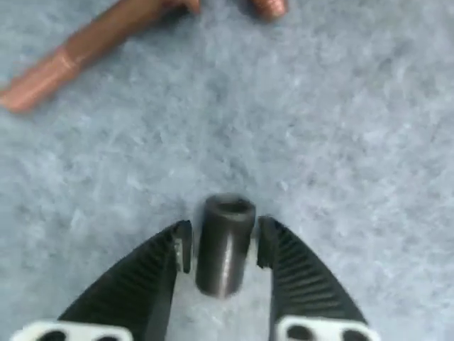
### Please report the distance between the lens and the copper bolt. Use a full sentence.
The camera's distance to the copper bolt comes out to 88 mm.

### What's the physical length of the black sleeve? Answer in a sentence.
A ruler laid along the black sleeve would read about 37 mm.

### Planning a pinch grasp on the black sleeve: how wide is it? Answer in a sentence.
The real-world width of the black sleeve is close to 17 mm.

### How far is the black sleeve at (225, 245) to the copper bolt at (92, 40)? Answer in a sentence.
In the real scene, the black sleeve and the copper bolt are separated by 73 mm, point to point.

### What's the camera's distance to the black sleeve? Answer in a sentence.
Judging by eye, the black sleeve is 107 mm from the camera.

